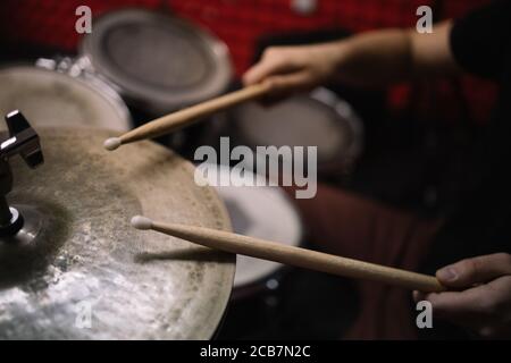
Roughly how long would you say the drum rim seen at (148, 90) is in m? Answer in JSON.
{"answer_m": 0.29}
What's the end-to-end length of the drum head seen at (158, 58) in m? Answer in JSON.
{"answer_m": 0.30}
How far is it from the drum rim seen at (148, 90) over to the drum head seen at (158, 58) in m? Answer in JSON.
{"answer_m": 0.13}
